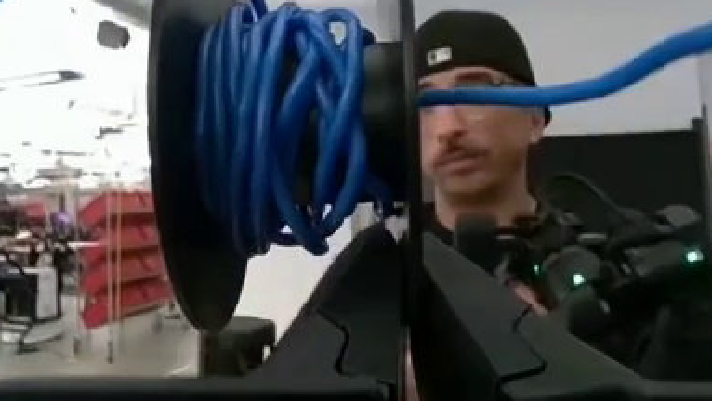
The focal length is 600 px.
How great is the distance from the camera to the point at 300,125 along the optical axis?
103 millimetres

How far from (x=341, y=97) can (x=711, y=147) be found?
336.2cm

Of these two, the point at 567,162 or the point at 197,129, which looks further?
the point at 567,162

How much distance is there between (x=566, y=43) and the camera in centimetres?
304.1

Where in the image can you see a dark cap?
[478, 45]

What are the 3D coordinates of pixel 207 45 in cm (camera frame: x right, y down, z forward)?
(-2.7, -2.8, 10.7)

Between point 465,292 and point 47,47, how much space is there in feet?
15.822

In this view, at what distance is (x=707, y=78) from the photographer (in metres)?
2.956

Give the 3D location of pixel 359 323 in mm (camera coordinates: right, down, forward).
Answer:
(0, 14, 70)

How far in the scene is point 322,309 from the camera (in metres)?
0.074

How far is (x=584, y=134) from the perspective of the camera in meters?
2.914

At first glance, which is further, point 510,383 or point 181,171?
point 181,171

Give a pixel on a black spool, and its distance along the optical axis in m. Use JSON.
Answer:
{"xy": [177, 121], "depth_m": 0.100}

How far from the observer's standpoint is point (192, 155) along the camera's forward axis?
0.104 meters

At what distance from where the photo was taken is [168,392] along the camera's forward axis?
0.035 metres

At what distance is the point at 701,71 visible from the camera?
2.962 metres

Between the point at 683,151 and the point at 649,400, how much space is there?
10.341 feet

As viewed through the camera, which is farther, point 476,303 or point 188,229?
point 188,229
